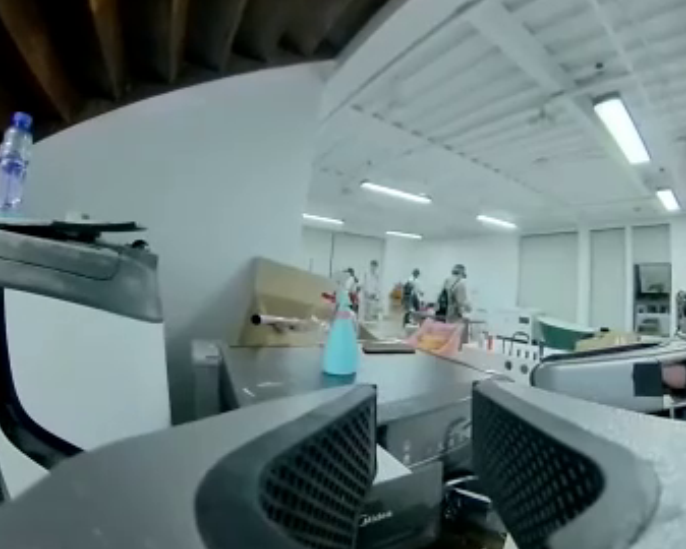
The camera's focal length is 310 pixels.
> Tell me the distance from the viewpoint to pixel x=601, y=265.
Around 404.2 centimetres.
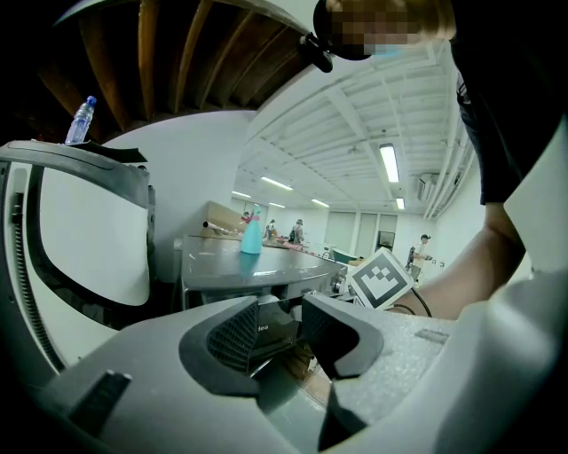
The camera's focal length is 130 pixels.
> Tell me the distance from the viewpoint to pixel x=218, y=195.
Around 158.5 centimetres.
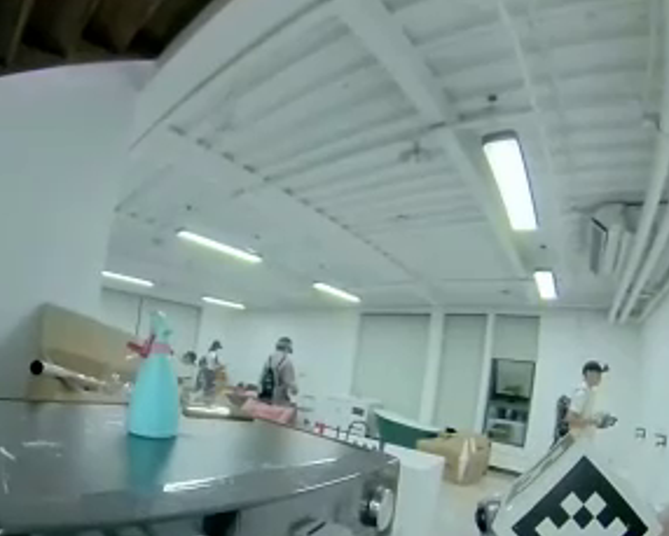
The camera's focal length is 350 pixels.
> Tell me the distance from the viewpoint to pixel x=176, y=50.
Around 162.0 centimetres.
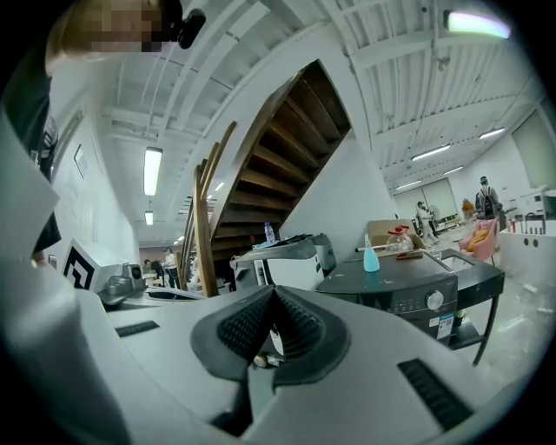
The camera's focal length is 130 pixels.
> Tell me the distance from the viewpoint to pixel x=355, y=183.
Around 173.1 centimetres.
